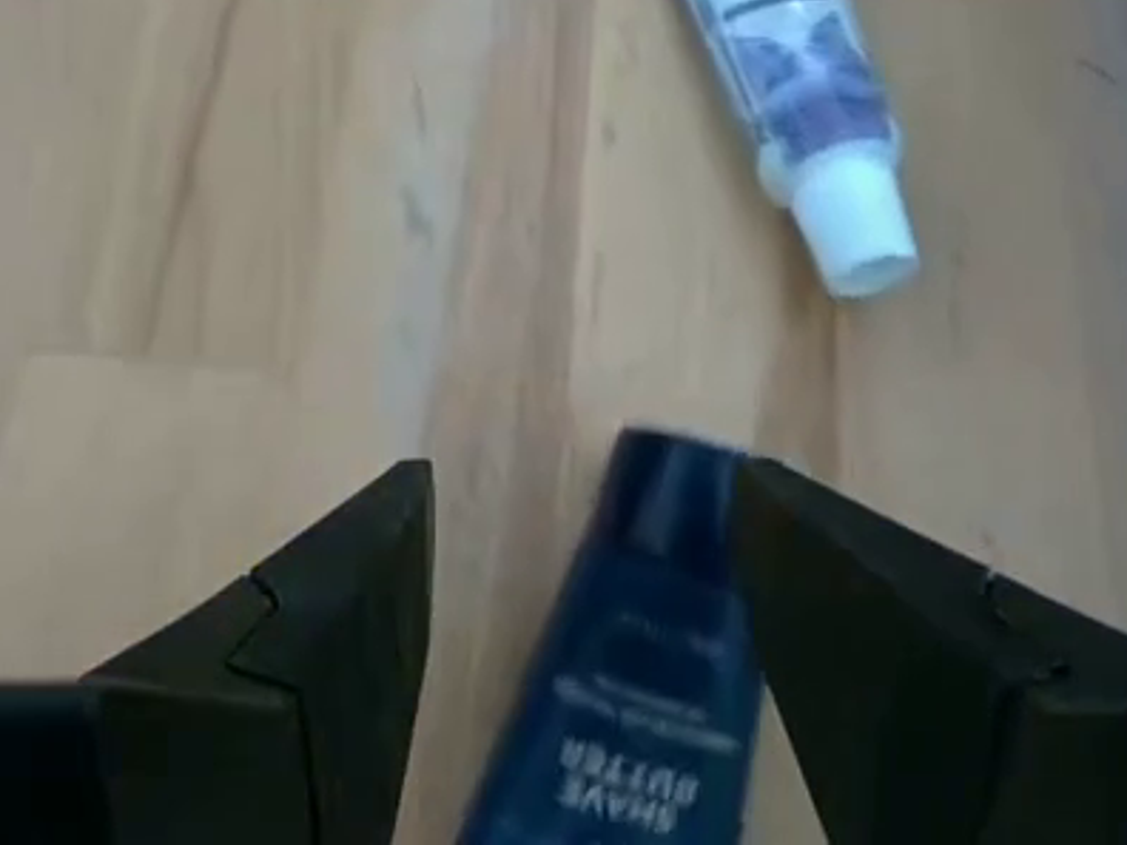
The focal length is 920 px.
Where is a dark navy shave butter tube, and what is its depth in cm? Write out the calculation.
Position in the image: (621, 758)
Edge pixels: (546, 627), (758, 710)
Size in the image = √((758 − 546)² + (710 − 627)²) = 228 px
Actual size ≈ 3.0 cm
Distance = focal length × actual size / size in the image = 920 × 3.0 / 228 = 12.1 cm
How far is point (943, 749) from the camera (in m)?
0.06
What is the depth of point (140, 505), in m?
0.15
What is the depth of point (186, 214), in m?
0.16
